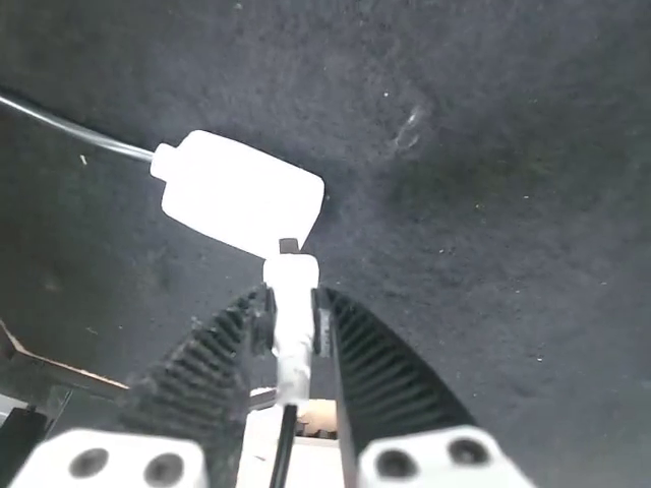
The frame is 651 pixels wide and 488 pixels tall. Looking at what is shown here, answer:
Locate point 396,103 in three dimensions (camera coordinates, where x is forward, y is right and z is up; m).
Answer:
(0.143, 0.024, 0.042)

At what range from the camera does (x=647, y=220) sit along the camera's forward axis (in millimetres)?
162

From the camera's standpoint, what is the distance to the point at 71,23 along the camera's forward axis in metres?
0.136

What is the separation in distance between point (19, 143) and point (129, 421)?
12.4cm

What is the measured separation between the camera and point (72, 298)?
20.6 centimetres

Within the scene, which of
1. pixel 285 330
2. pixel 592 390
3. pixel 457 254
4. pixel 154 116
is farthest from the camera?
pixel 592 390

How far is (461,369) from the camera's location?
0.710ft

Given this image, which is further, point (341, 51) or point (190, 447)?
point (341, 51)

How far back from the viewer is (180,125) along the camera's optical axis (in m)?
0.153

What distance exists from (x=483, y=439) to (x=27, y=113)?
164mm

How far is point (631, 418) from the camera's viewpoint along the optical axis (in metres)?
0.229

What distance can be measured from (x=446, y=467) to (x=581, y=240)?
12.6cm

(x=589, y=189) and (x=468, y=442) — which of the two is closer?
(x=468, y=442)

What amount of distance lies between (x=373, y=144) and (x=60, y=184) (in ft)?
0.375

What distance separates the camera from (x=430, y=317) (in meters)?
0.198

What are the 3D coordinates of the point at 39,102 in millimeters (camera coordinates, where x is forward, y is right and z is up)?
(151, -92, 44)

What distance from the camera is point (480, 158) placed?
0.499 feet

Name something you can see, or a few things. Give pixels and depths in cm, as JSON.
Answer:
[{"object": "white block", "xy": [239, 193], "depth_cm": 14.5}, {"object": "white plug", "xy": [292, 280], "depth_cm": 13.2}]
